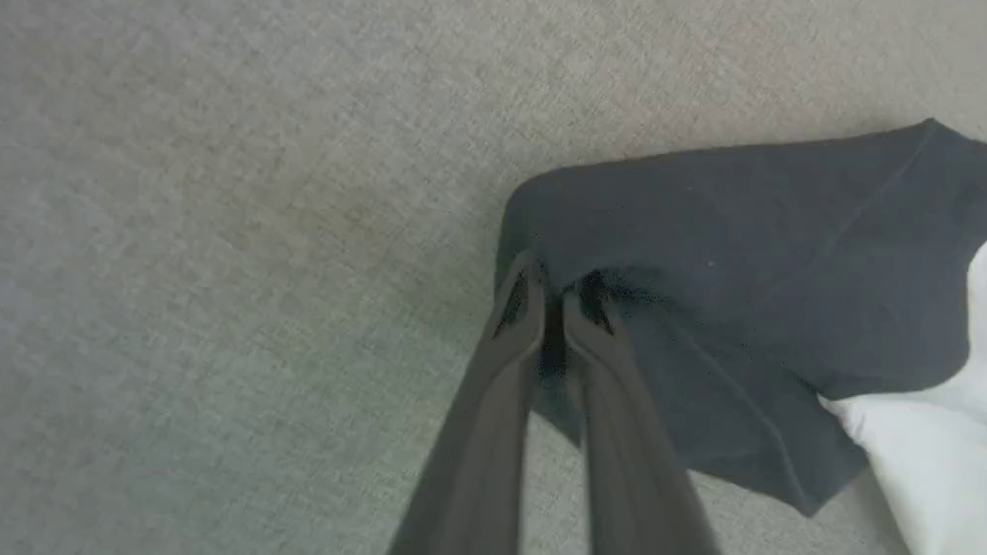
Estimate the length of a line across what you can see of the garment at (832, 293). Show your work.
Physical size ~ 14.6 cm
Endpoints: (827, 498), (836, 139)
Apparent size = sqrt((836 - 827)**2 + (498 - 139)**2) = 359 px
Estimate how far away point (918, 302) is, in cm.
20.3
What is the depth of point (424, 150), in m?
0.149
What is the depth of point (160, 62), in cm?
12.7
